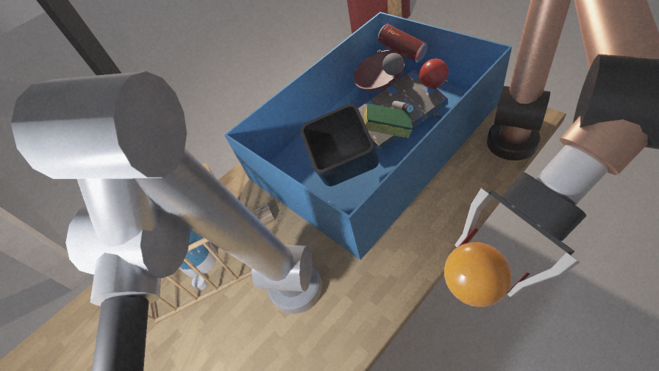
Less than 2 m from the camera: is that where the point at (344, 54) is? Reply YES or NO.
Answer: YES
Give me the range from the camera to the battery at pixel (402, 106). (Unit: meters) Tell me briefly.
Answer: Looks like 0.939 m.
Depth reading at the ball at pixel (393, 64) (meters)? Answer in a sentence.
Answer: It's about 0.964 m away.
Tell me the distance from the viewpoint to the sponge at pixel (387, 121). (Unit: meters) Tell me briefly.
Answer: Looks like 0.894 m.
